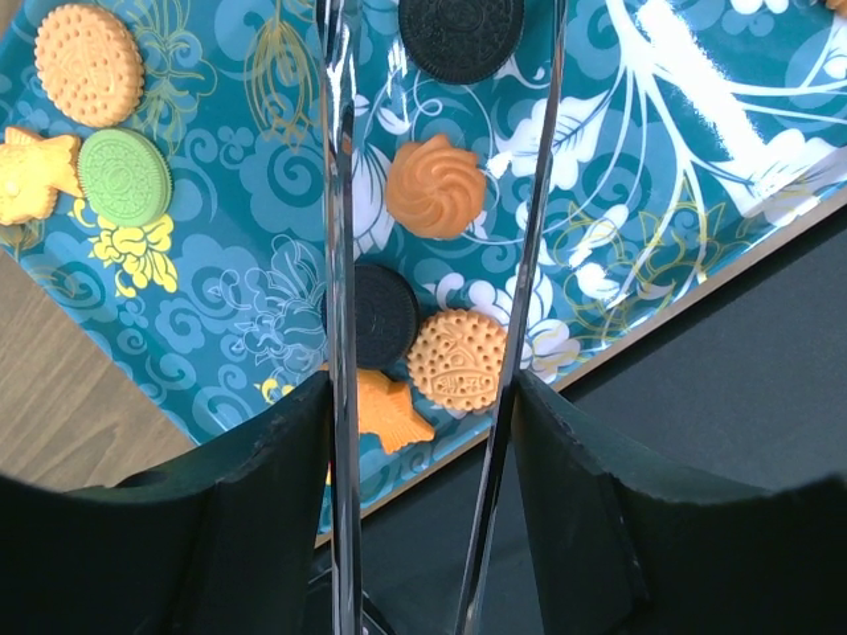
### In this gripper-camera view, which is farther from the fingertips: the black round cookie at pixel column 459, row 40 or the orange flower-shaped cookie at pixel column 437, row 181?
the black round cookie

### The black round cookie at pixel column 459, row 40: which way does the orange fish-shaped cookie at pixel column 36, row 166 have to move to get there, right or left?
right

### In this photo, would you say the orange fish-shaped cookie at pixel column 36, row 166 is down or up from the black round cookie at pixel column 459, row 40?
down

